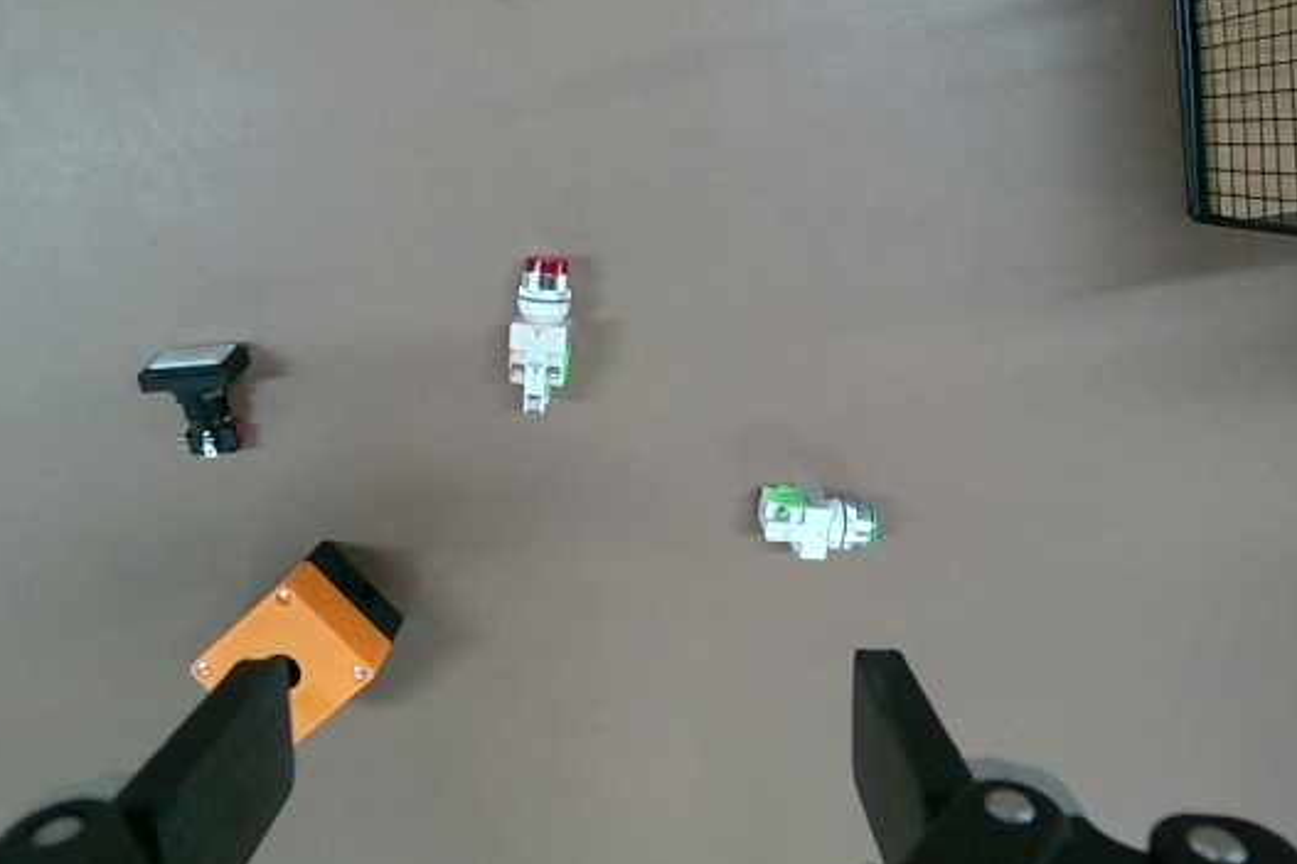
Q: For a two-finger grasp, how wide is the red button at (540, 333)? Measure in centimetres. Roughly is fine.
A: ~3cm
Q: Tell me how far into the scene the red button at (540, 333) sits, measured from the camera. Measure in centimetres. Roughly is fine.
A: ~51cm
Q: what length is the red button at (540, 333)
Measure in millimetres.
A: ~84mm
